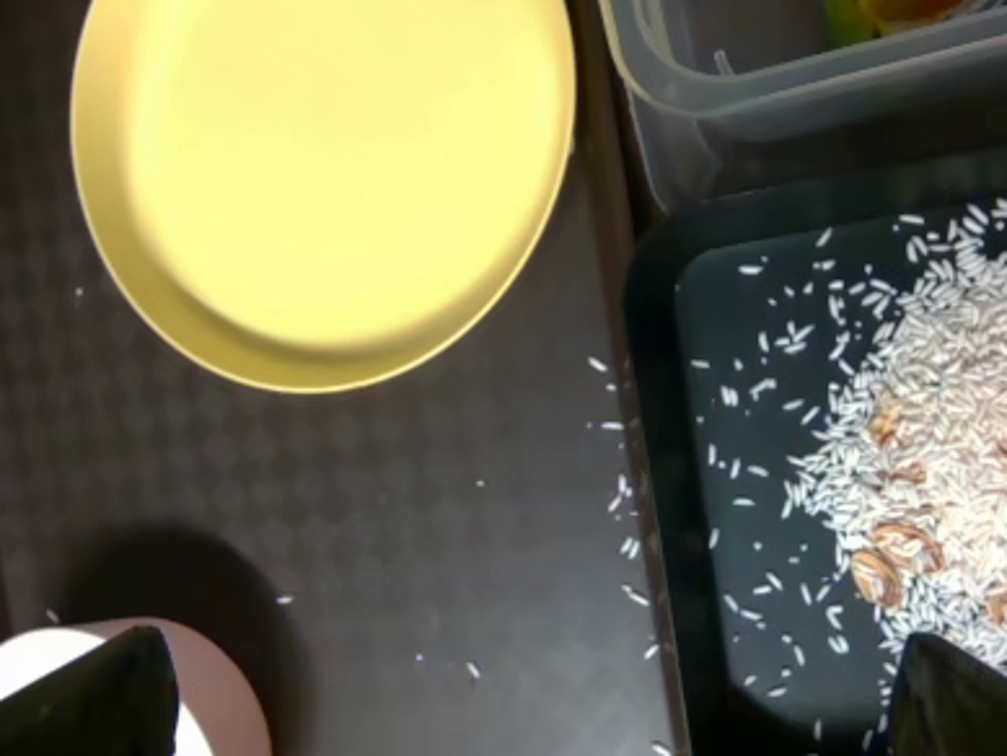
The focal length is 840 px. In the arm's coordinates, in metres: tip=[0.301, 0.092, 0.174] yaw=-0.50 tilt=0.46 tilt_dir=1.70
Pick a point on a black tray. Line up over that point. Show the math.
Black tray: at (741, 454)
Where the gripper would land: (684, 478)
Gap right in the image ≈ 0.017 m
Gap up in the image ≈ 0.008 m
Image right, in the arm's axes = (cos(yaw), sin(yaw)) = (cos(-0.50), sin(-0.50)) = (0.878, -0.479)
Image up, in the arm's axes = (-sin(yaw), cos(yaw)) = (0.479, 0.878)
Move = gap right * image right + gap up * image up = 0.017 * (0.878, -0.479) + 0.008 * (0.479, 0.878) = (0.019, -0.001) m
Target = tip + move = (0.301, 0.092) + (0.019, -0.001) = (0.320, 0.091) m
Length of the move = sqrt(0.019^2 + (-0.001)^2) = 0.019 m
Lined up before moving (within 0.02 m)? 0.019 < 0.02, so yes
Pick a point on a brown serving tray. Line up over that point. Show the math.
Brown serving tray: at (428, 557)
Where the gripper would land: (684, 478)
Gap right in the image ≈ -0.089 m
Gap up in the image ≈ -0.033 m
Image right, in the arm's axes = (cos(yaw), sin(yaw)) = (cos(-0.50), sin(-0.50)) = (0.878, -0.479)
Image up, in the arm's axes = (-sin(yaw), cos(yaw)) = (0.479, 0.878)
Move = gap right * image right + gap up * image up = -0.089 * (0.878, -0.479) + (-0.033) * (0.479, 0.878) = (-0.094, 0.014) m
Target = tip + move = (0.301, 0.092) + (-0.094, 0.014) = (0.207, 0.106) m
Length of the move = sqrt((-0.094)^2 + 0.014^2) = 0.095 m
Lined up before moving (within 0.02 m)? 0.095 >= 0.02, so no
